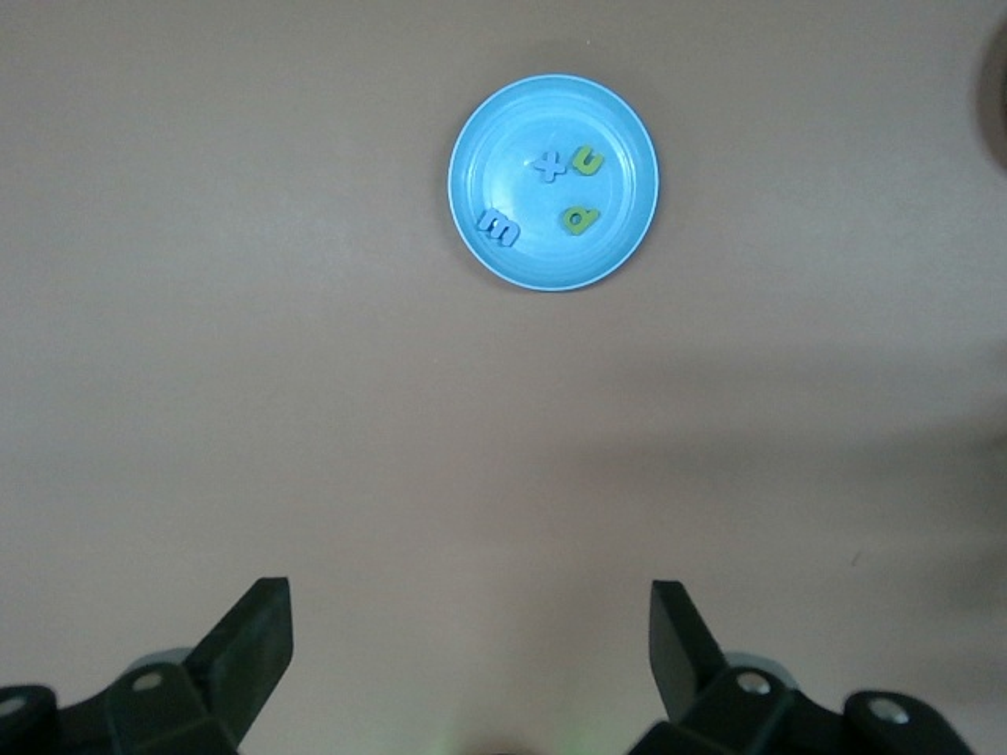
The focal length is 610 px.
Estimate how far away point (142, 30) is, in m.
0.587
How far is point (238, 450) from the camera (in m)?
0.650
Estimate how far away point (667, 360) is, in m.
0.625
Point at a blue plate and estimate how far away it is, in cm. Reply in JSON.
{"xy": [554, 161], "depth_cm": 59.2}
